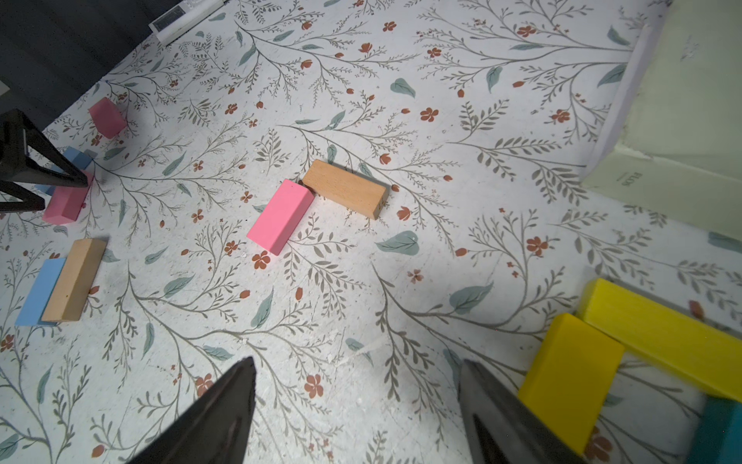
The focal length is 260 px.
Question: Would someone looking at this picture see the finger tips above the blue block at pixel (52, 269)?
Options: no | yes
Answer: no

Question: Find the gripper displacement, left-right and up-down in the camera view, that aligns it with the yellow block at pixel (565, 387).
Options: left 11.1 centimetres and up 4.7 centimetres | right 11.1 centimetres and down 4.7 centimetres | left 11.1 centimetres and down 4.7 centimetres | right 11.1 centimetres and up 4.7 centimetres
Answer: right 11.1 centimetres and down 4.7 centimetres

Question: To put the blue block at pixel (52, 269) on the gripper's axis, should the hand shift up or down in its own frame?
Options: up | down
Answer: down

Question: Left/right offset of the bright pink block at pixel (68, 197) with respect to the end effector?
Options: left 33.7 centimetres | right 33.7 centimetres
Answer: left 33.7 centimetres

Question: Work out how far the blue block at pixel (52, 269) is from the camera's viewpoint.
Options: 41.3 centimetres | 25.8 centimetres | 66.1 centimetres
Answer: 25.8 centimetres

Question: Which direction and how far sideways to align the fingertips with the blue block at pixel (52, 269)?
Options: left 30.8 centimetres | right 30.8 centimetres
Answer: left 30.8 centimetres

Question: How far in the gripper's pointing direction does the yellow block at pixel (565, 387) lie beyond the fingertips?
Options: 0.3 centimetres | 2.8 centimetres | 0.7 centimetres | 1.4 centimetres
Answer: 2.8 centimetres

